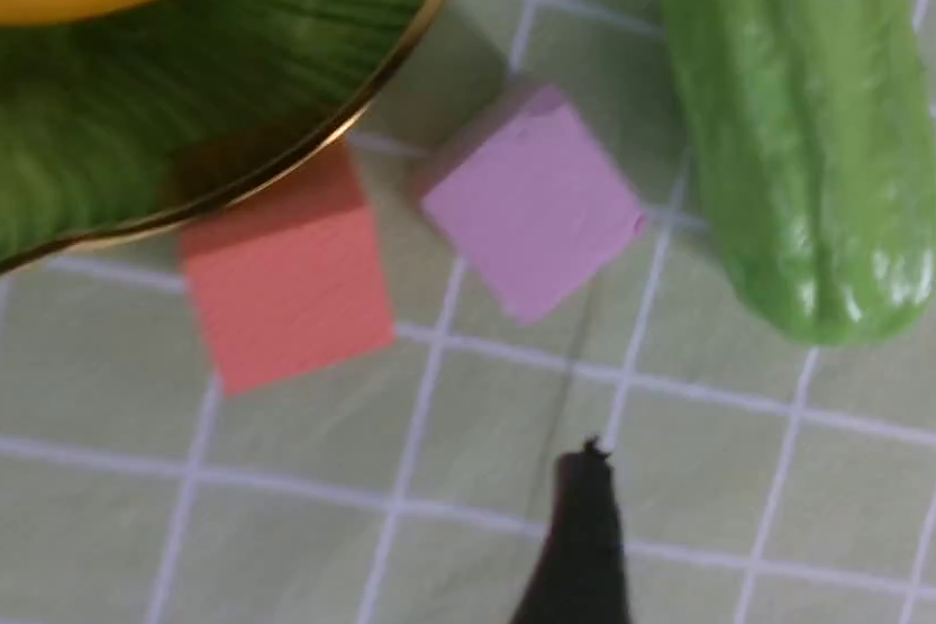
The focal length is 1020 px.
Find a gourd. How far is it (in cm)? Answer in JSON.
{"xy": [799, 70], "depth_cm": 19.8}
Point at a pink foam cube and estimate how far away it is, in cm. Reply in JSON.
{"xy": [524, 193], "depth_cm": 19.9}
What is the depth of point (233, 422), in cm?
23.0
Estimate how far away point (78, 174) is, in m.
0.19
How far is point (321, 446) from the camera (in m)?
0.23
